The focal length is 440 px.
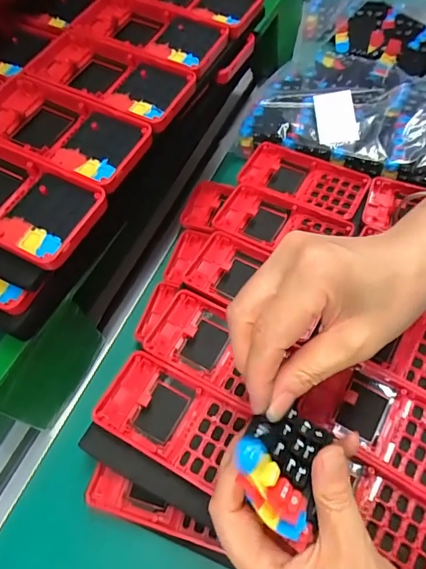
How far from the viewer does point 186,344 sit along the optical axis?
1.211ft

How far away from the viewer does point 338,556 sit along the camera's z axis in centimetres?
21.3

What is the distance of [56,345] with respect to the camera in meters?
0.349

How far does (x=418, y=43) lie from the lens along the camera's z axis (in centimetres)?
55.1

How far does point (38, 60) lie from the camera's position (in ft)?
1.176

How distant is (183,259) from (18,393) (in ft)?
0.626

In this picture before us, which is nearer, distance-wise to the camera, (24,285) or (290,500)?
(290,500)

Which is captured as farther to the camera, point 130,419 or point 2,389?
point 130,419

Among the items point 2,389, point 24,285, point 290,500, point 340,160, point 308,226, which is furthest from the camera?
point 340,160

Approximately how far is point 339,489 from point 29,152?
0.277 metres

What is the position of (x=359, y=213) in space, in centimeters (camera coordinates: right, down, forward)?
(13.9, -6.8, 41.1)

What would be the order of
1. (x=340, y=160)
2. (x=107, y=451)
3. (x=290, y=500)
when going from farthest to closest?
(x=340, y=160), (x=107, y=451), (x=290, y=500)

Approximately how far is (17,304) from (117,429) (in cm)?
12.0

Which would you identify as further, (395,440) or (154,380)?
(154,380)

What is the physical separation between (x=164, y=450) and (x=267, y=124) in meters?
0.353

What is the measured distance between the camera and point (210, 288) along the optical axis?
0.392 m

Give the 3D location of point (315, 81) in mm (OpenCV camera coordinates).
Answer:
(129, -253, 534)

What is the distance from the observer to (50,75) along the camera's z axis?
34.8cm

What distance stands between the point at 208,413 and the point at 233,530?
0.120 metres

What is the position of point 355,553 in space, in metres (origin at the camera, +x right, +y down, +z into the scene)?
(0.067, 0.126, 0.213)

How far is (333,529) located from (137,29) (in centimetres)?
41.4

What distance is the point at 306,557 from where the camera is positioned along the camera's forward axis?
0.724ft

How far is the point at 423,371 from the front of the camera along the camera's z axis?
13.40 inches
